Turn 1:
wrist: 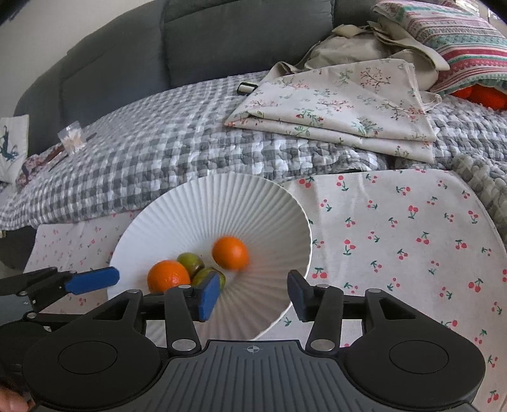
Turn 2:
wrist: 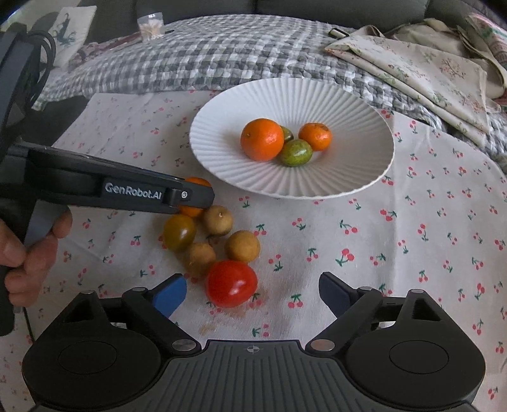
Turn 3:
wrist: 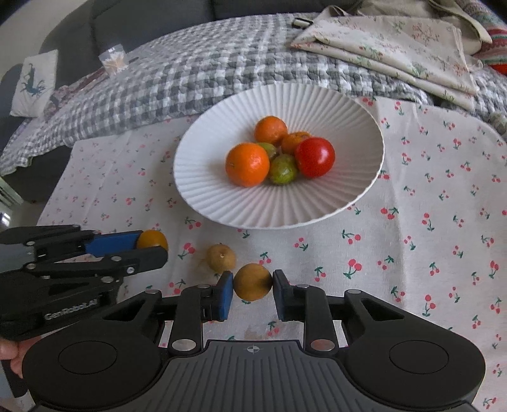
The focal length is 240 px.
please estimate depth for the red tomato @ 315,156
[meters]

That's 0.197 metres.

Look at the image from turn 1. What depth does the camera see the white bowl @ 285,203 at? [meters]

I'd say 0.236 metres.

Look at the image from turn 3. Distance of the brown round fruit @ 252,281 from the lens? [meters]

Maybe 0.129 metres.

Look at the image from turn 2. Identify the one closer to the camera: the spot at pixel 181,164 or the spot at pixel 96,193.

Should be the spot at pixel 96,193.

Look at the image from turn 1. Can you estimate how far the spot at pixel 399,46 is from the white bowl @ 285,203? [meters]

It's about 0.428 metres.

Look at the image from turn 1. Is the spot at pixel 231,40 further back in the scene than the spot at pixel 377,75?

yes

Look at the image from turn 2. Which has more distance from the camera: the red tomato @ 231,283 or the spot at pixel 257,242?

The more distant is the spot at pixel 257,242.

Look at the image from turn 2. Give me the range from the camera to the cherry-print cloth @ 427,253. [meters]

The depth is 0.175 metres.

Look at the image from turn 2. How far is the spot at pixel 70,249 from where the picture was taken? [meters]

Looks like 0.204 metres.

